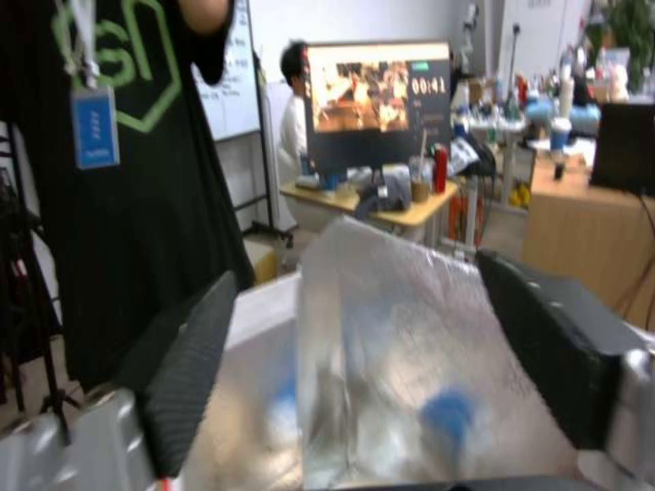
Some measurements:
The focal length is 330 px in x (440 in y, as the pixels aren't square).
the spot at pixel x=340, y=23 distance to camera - 152 inches
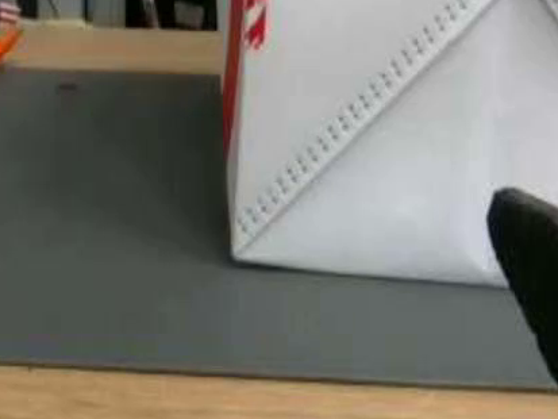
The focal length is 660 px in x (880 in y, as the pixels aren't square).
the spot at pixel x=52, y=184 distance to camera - 13 inches
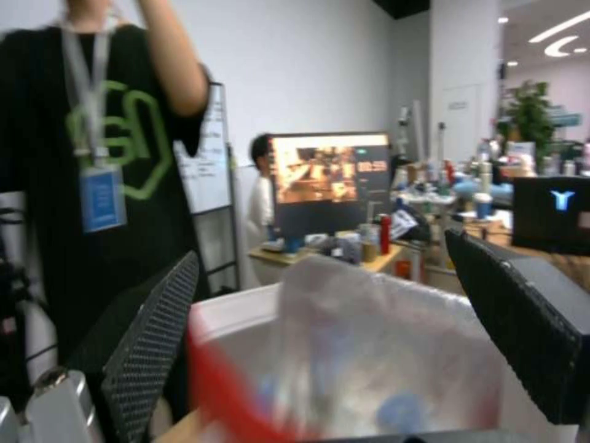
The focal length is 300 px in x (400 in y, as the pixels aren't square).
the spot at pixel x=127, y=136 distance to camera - 26 inches
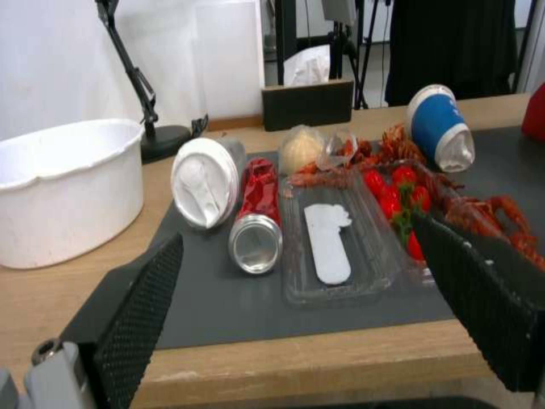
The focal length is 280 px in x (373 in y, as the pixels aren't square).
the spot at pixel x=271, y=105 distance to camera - 27 inches
